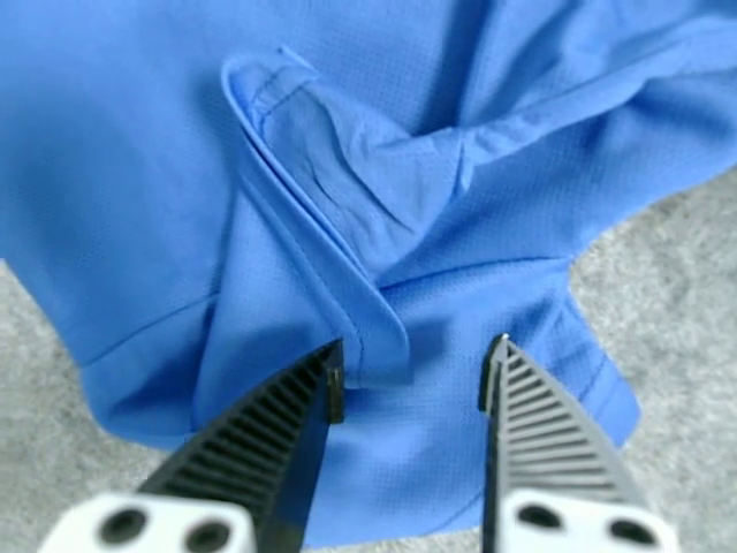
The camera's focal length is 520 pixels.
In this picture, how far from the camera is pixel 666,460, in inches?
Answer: about 5.6in
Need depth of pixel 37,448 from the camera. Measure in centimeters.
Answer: about 18.0cm
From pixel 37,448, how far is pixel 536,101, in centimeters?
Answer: about 19.0cm
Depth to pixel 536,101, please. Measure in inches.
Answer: about 4.7in
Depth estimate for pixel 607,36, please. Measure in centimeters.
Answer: about 11.9cm
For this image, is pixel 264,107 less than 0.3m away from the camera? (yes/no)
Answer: yes
